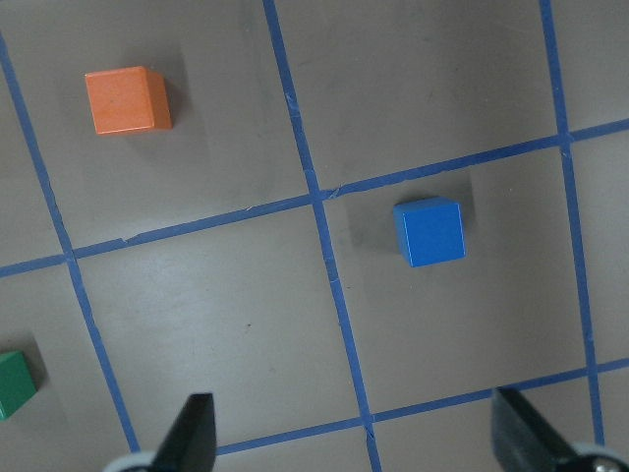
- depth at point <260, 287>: 45 centimetres
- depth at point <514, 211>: 44 centimetres
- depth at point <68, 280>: 45 centimetres
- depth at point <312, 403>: 47 centimetres
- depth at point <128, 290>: 45 centimetres
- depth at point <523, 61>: 41 centimetres
